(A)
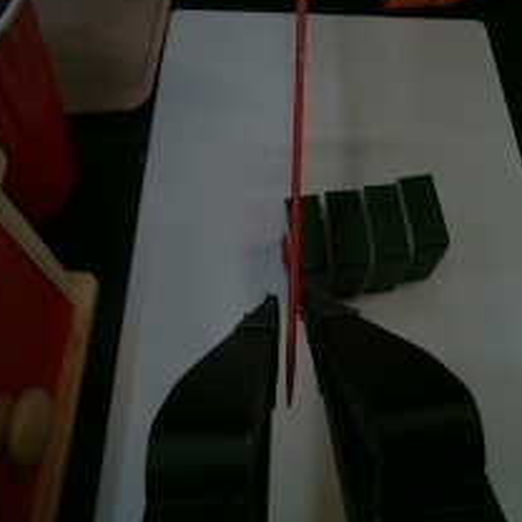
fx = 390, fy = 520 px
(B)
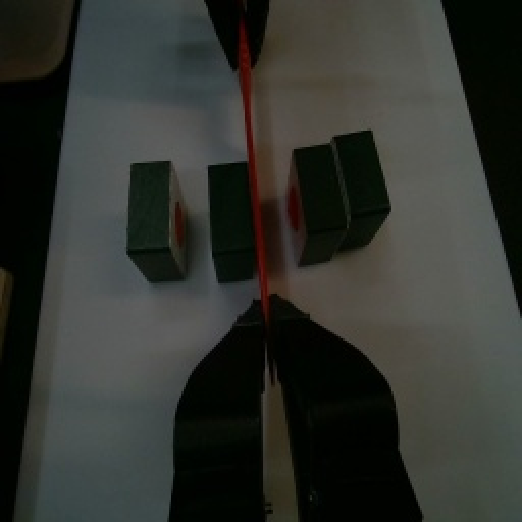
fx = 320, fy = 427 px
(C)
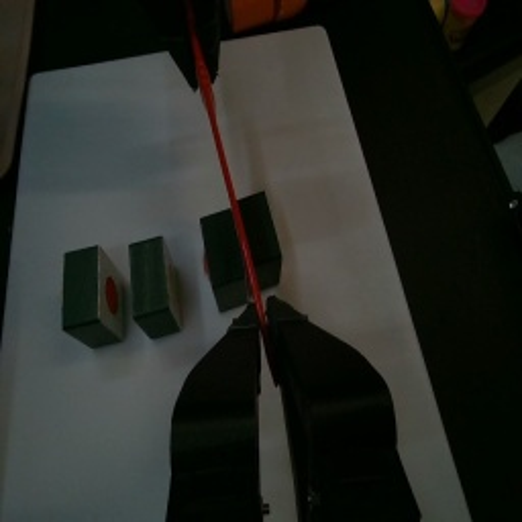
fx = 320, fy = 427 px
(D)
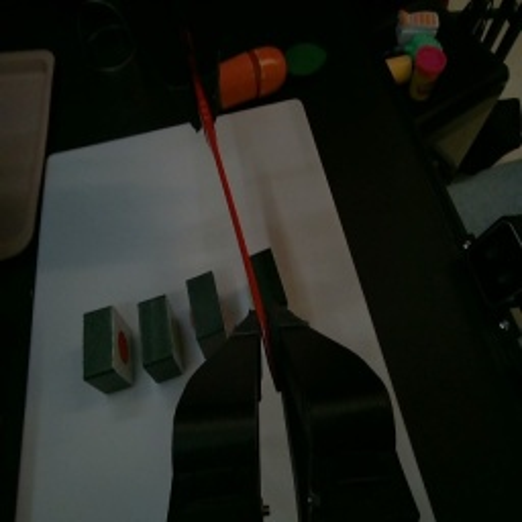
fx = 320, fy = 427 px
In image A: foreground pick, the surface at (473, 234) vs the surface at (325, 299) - The surface at (325, 299)
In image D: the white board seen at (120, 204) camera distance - 29.5 centimeters
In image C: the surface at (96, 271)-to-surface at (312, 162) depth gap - 7.1 centimeters
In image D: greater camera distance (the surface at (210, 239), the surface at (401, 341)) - The surface at (210, 239)
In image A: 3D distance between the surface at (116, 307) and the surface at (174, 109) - 12.2 centimeters
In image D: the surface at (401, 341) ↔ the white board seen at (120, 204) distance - 25.9 centimeters
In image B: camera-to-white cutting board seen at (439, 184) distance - 19.2 centimeters
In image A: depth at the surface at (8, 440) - 16.3 centimeters
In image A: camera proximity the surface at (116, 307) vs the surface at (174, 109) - The surface at (116, 307)
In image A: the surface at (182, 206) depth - 26.0 centimeters
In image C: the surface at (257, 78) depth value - 27.5 centimeters
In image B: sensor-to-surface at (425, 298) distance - 17.2 centimeters
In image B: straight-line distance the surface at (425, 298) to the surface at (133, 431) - 16.1 centimeters
